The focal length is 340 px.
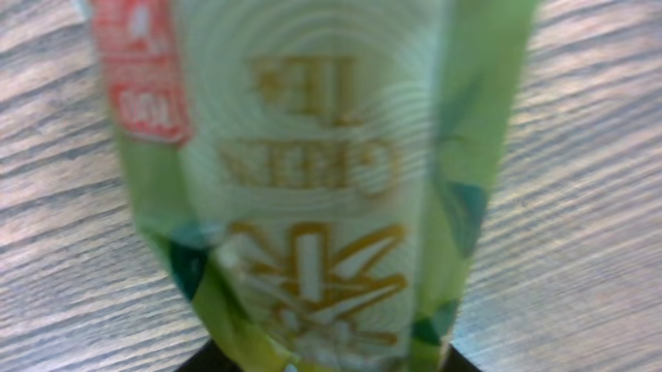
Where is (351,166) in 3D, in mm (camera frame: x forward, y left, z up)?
(81, -6, 4)

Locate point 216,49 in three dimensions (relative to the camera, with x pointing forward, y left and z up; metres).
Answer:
(0.074, 0.024, 0.030)

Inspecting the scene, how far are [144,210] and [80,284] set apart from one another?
34 millimetres

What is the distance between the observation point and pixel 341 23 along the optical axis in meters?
0.073

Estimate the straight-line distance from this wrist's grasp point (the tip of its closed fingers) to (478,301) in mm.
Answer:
50

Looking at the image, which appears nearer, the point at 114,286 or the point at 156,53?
the point at 156,53

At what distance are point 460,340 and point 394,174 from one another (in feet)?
0.221

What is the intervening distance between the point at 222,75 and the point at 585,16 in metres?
0.086

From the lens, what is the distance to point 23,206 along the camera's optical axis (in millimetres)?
91

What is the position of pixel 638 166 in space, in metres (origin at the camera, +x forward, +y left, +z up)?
(0.092, -0.086, 0.005)

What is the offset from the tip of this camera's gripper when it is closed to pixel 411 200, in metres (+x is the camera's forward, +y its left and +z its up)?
(-0.007, -0.022, 0.031)

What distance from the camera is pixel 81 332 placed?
106 millimetres

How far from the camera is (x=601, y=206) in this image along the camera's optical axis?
0.316 ft

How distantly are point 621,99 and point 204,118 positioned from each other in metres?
0.105

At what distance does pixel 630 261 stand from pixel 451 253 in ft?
0.187

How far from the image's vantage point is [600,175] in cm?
9.3

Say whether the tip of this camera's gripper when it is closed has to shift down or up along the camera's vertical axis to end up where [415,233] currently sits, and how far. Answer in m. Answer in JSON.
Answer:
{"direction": "up", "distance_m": 0.022}

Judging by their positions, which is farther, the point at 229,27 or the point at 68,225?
the point at 68,225

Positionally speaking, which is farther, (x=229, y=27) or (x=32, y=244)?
(x=32, y=244)

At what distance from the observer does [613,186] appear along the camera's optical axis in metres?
0.094

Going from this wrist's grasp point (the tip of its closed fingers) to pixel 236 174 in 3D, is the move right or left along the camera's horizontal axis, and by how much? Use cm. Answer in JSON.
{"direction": "left", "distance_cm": 2.2}

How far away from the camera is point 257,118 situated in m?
0.078

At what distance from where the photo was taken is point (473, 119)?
3.45 inches

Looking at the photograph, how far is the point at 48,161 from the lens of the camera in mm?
87

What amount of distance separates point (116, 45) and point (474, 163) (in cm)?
9.4
